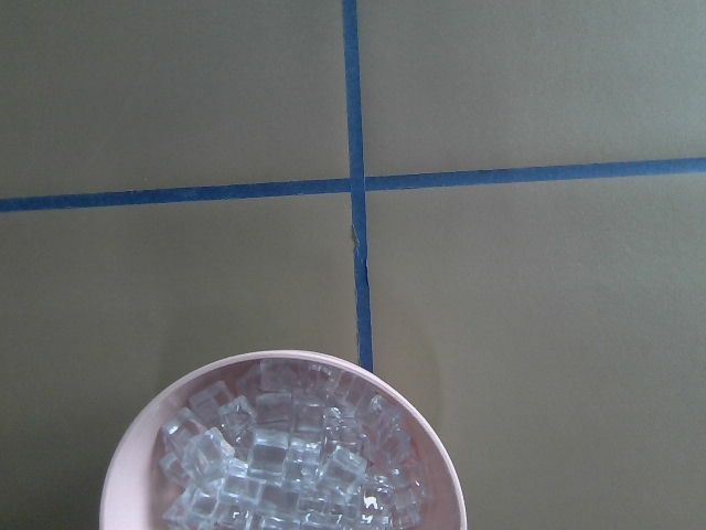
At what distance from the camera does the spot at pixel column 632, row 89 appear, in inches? 13.9 in
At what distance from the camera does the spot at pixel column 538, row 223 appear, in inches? 14.2 in
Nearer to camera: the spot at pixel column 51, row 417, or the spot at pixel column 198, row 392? The spot at pixel column 198, row 392
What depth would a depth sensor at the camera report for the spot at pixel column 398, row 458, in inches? 13.0 in
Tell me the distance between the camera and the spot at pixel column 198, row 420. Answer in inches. 12.6 in
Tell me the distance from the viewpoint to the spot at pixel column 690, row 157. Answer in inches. 14.0 in
